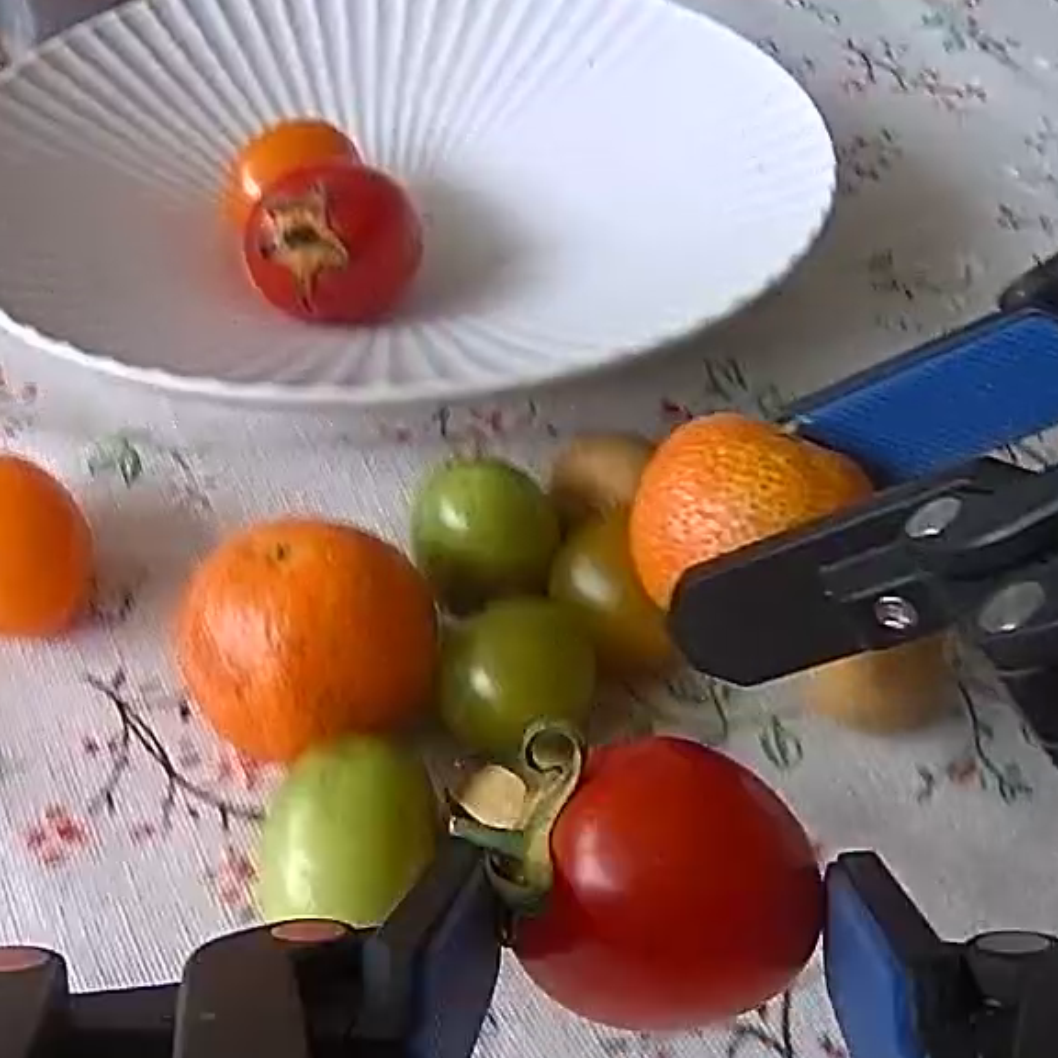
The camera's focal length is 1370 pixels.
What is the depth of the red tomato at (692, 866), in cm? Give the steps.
True size ~ 3.1 cm
Opposite edges: (634, 1029), (730, 762)
Size in the image = sqrt((730 - 634)**2 + (1029 - 762)**2) = 284 px
Depth = focal length * true size / size in the image = 1370 * 3.1 / 284 = 15.0 cm
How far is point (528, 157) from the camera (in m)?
0.339
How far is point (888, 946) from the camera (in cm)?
11.4
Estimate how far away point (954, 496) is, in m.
0.147
